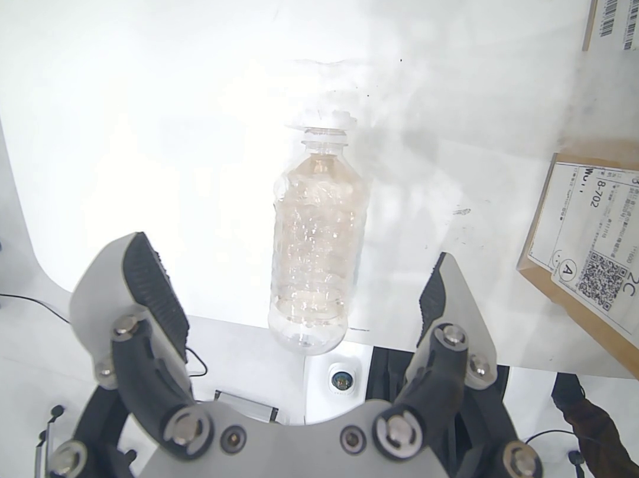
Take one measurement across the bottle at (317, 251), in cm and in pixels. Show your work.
True size ≈ 16.7 cm
Opposite edges: (313, 354), (324, 127)
Apparent size = √((324 - 313)² + (354 - 127)²) = 227 px
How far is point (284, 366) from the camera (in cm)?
114.4
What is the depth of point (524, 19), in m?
0.171
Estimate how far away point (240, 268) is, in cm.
27.6
